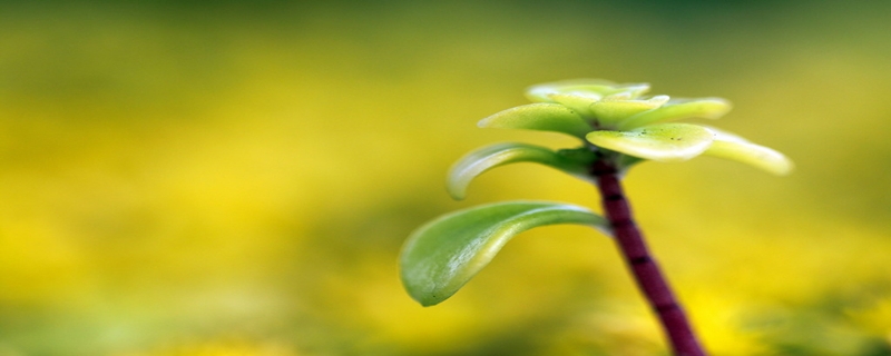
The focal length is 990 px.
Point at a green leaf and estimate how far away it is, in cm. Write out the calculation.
Location: (473, 244)
Endpoints: (402, 273), (583, 208)
Size in pixels = √((583 − 402)² + (273 − 208)²) = 192 px
Actual size ≈ 2.5 cm
Depth = focal length × actual size / size in pixels = 990 × 2.5 / 192 = 12.9 cm
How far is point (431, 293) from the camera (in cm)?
12.1
